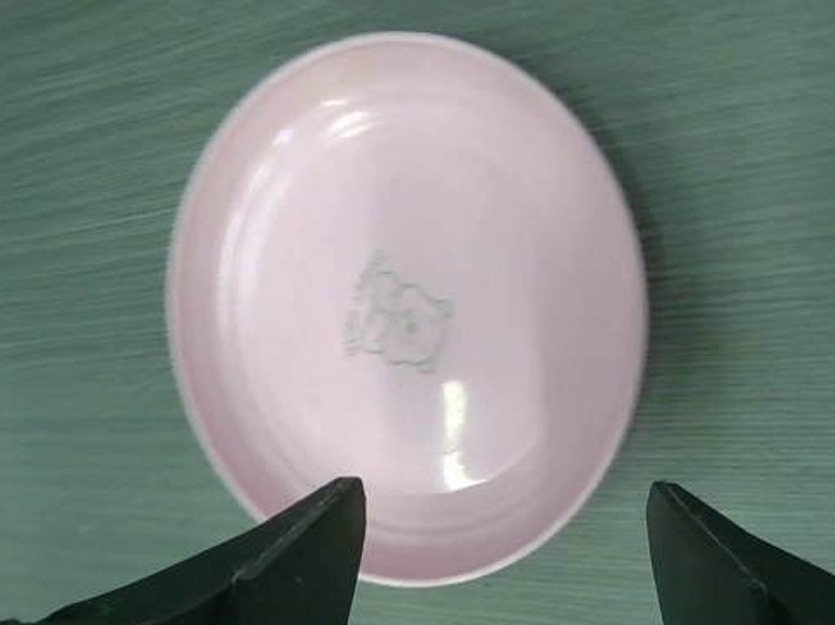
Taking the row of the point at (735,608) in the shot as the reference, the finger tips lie above it.
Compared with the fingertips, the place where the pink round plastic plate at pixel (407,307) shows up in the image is higher.
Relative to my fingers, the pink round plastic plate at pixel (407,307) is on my left.
